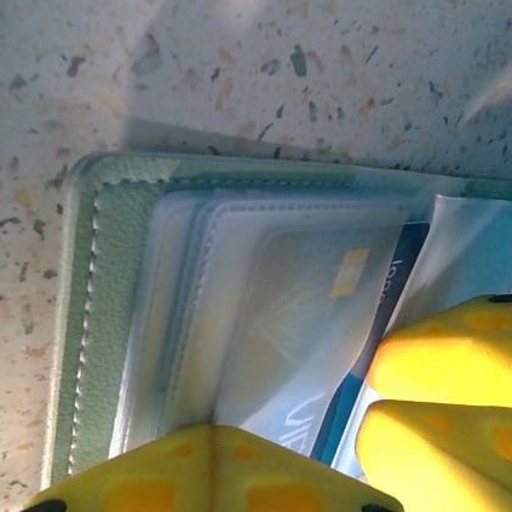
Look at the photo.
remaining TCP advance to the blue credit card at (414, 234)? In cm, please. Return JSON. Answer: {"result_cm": 3.3}
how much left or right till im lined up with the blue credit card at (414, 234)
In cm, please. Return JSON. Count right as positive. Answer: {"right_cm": 4.6}
